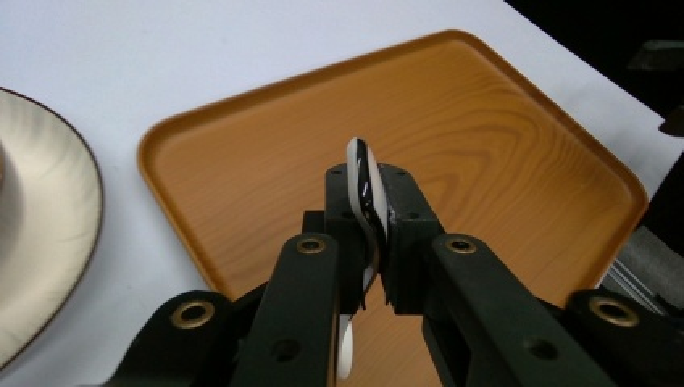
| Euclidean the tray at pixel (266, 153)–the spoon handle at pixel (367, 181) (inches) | 6.7 |
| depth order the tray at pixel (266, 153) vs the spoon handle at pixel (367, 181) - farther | tray |
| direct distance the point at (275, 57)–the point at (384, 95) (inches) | 4.1 |
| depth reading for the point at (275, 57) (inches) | 12.2 |
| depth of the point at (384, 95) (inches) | 12.4 |
